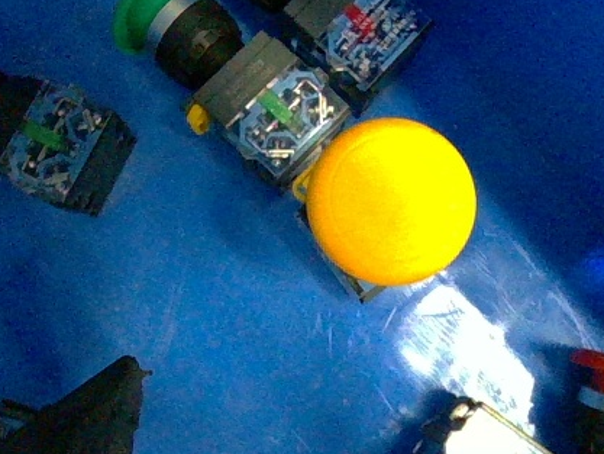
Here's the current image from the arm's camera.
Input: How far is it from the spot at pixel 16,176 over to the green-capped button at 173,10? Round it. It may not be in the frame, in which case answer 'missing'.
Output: 0.07 m
